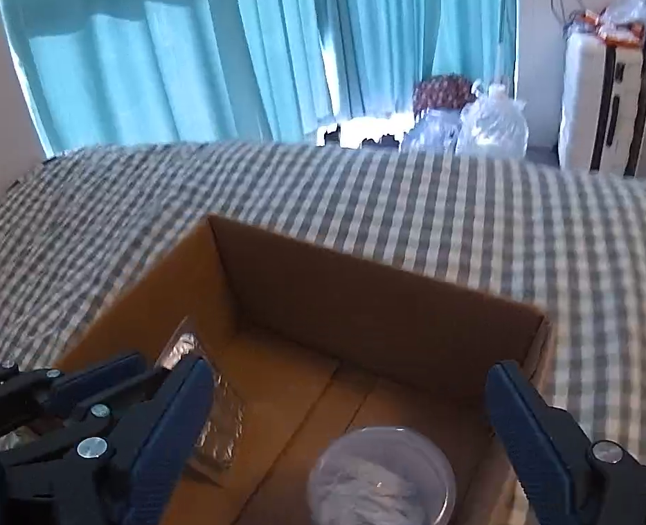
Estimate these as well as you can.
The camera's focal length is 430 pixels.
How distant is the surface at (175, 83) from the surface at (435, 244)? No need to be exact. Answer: roughly 1043 mm
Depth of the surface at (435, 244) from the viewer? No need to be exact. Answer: About 364 mm from the camera.
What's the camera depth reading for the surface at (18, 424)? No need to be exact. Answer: 147 mm from the camera.
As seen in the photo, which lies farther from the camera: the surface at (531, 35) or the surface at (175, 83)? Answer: The more distant is the surface at (531, 35).
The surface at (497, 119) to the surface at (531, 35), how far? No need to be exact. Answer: Roughly 683 mm.
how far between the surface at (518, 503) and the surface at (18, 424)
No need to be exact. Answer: Estimated: 268 mm.
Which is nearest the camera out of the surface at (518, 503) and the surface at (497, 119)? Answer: The nearer one is the surface at (518, 503).
